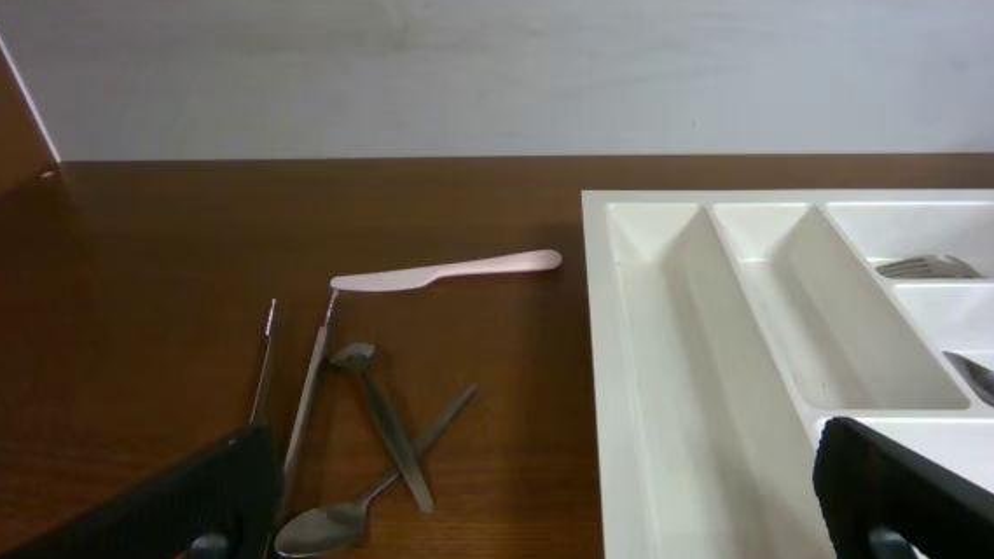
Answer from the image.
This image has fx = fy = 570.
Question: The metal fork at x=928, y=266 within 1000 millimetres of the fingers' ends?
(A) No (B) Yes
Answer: B

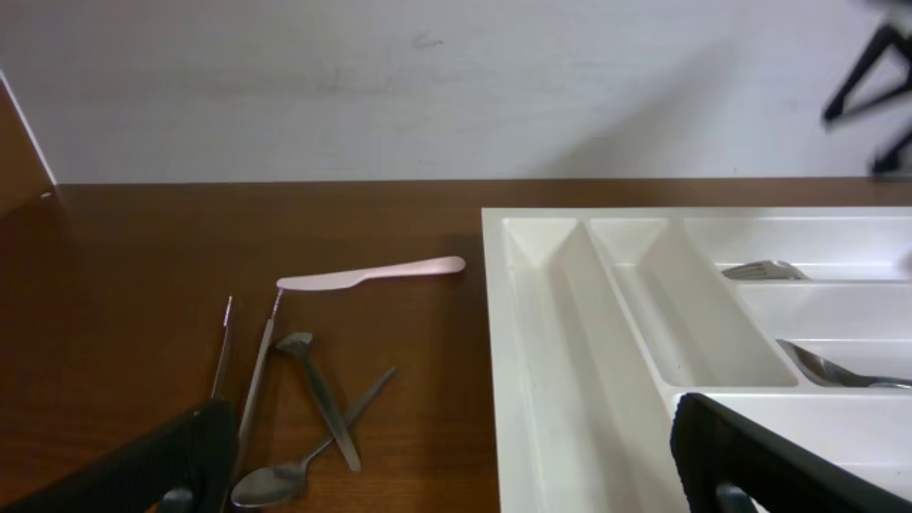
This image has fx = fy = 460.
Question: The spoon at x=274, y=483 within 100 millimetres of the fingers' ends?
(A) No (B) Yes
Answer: A

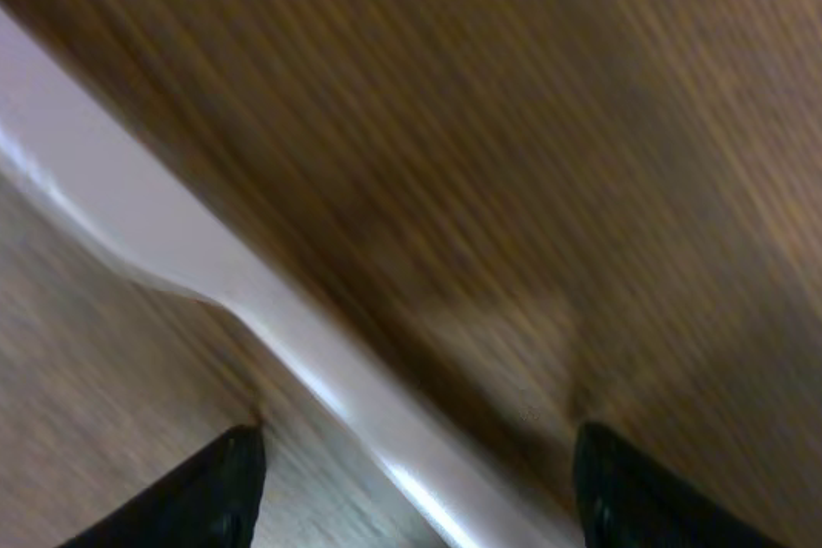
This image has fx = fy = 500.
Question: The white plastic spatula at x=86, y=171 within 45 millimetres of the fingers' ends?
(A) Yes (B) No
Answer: B

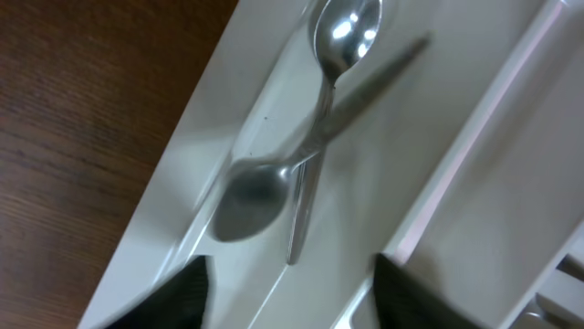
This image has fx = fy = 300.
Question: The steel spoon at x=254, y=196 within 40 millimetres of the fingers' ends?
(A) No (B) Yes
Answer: A

